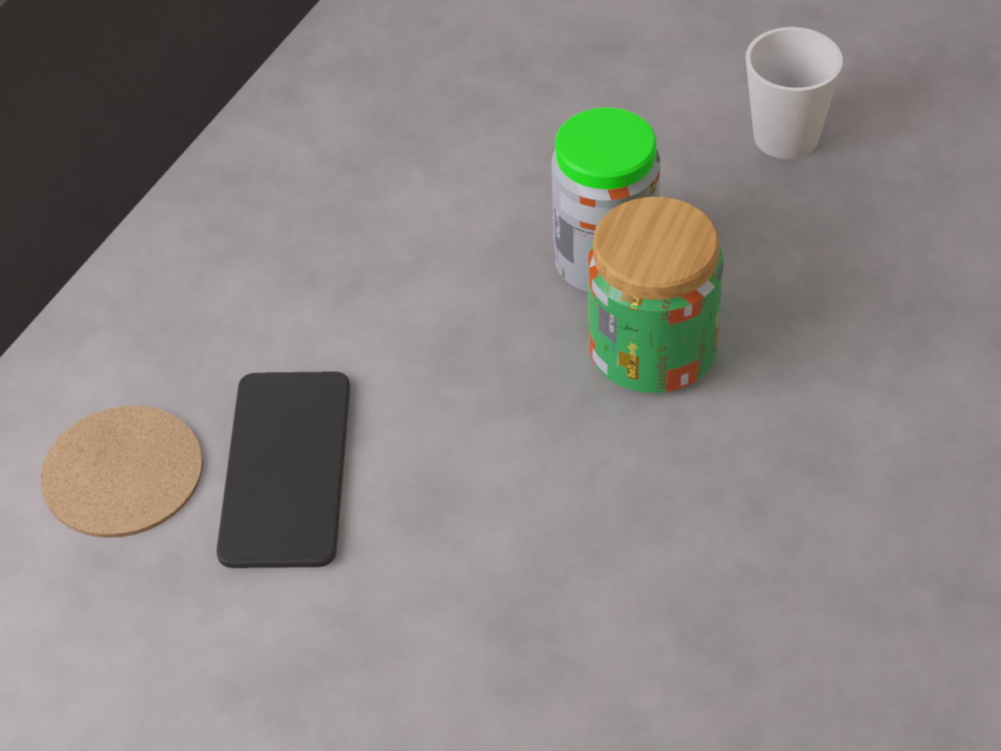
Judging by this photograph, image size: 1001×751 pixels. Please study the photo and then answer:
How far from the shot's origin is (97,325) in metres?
1.331

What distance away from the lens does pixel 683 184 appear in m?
1.397

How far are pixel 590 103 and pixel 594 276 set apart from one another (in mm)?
275

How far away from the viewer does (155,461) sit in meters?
1.247

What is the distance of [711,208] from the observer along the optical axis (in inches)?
54.36

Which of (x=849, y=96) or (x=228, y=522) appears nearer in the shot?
(x=228, y=522)

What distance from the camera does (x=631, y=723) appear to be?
111.5 centimetres

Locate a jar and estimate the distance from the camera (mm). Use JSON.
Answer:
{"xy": [597, 179], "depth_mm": 1245}

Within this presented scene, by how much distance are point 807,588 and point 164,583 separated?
0.394m

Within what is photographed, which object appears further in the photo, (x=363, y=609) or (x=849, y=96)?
(x=849, y=96)

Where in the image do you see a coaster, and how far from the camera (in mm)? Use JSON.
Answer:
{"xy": [121, 471], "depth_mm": 1243}

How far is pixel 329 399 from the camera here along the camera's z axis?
1.270m

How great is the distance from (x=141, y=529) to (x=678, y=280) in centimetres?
37.1

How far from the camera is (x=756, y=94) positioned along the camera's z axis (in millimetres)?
1372

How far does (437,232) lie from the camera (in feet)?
4.515

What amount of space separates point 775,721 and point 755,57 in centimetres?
50.9

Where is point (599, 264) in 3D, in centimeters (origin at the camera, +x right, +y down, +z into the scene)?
(6.2, -7.0, 121.1)

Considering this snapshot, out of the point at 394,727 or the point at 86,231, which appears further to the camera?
the point at 86,231

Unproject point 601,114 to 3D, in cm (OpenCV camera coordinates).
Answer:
(6.7, -17.3, 127.7)
